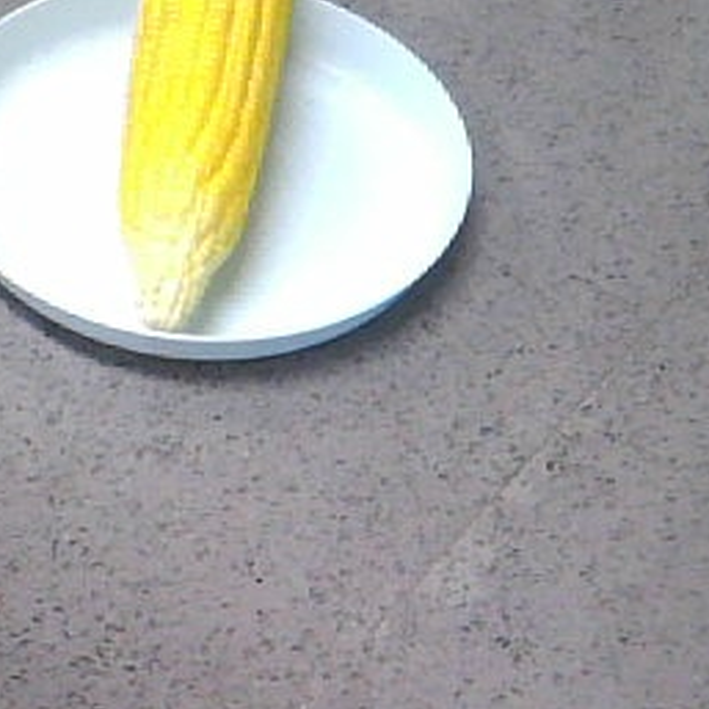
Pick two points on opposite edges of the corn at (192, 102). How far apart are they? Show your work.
Actual span ~ 4.5 cm
Edges: (130, 91), (268, 117)
Span in the image = sqrt((268 - 130)**2 + (117 - 91)**2) = 140 px
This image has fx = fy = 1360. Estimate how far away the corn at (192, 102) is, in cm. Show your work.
Distance from the camera = focal length * actual span / span in the image = 1360 * 4.5 / 140 = 43.7 cm
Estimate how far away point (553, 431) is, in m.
0.425
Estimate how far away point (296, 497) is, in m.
0.403
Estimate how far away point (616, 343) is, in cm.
44.9
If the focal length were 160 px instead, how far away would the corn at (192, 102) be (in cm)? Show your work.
Distance from the camera = focal length * actual span / span in the image = 160 * 4.5 / 140 = 5.1 cm
